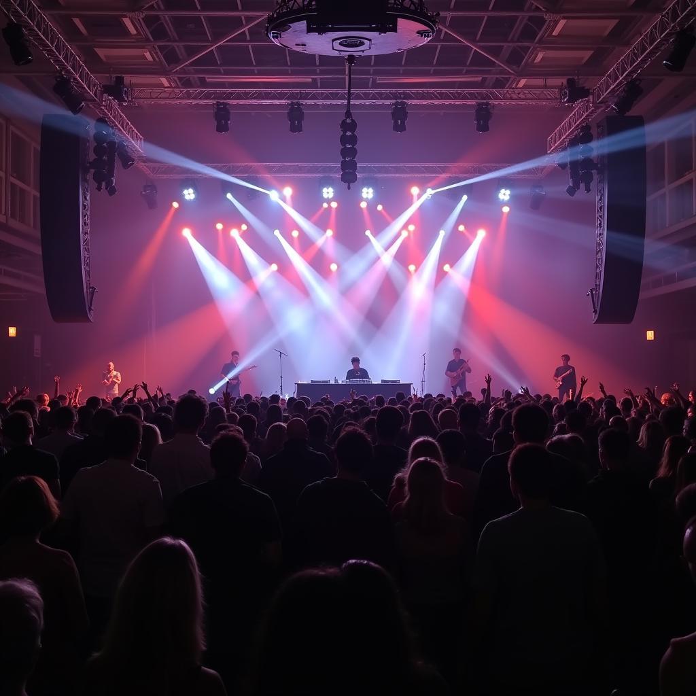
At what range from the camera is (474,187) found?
23125mm

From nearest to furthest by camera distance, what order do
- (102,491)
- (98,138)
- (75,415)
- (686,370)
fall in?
1. (102,491)
2. (75,415)
3. (98,138)
4. (686,370)

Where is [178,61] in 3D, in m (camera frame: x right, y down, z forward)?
(-3.69, -6.23, 17.62)

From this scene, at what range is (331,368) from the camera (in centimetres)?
2381

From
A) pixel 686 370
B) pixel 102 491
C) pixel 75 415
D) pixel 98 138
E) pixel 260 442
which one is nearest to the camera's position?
pixel 102 491

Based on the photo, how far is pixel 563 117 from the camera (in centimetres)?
2188

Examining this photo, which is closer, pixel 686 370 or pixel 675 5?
pixel 675 5

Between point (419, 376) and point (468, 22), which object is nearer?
point (468, 22)

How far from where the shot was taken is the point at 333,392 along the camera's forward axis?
18344mm

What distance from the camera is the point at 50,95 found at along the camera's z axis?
60.2 ft

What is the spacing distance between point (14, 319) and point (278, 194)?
815 cm

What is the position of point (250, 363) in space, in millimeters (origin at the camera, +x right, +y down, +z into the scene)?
(-2838, 445, 23594)

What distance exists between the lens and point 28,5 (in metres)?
11.5

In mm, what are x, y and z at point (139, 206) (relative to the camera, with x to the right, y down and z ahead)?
(-5993, -4077, 23328)

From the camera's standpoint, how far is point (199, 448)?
506cm

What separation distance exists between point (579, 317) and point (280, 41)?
1547 centimetres

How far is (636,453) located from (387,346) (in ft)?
57.8

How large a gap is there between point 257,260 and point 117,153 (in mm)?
7005

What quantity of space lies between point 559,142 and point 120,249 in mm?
12448

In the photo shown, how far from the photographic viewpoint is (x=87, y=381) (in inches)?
913

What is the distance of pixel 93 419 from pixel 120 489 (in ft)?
6.48

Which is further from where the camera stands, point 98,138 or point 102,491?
point 98,138

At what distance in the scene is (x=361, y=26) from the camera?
364 inches
